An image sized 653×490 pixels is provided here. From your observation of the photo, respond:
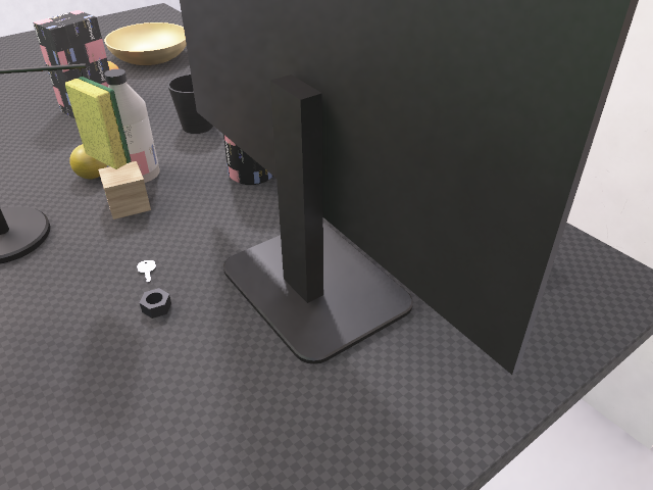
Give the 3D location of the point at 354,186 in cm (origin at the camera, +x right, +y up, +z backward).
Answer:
(2.8, 5.8, -57.6)

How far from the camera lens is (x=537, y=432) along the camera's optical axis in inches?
23.66

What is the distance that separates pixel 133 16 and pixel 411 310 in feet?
4.228

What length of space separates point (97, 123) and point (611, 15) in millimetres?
550

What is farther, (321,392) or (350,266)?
(350,266)

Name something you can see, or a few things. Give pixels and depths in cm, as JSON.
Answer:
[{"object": "ball", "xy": [85, 163], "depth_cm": 91.8}, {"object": "nut", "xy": [155, 298], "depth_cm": 72.9}, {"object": "bowl", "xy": [147, 41], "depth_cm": 139.9}, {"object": "monitor", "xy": [406, 153], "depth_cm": 48.8}]

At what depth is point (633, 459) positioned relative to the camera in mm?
1353

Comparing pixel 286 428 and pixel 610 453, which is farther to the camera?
pixel 610 453

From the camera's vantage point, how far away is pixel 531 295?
430 millimetres

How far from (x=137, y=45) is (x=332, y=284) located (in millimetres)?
952

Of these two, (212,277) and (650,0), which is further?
(650,0)

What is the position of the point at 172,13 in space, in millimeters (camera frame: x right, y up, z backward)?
(-427, 642, -1609)

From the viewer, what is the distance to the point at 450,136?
437 mm

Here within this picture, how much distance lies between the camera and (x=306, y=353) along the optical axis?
25.80 inches

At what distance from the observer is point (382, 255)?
0.582 meters

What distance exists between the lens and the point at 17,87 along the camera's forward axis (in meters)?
1.236

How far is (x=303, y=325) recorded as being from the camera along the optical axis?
27.13 inches

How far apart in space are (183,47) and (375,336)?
3.029ft
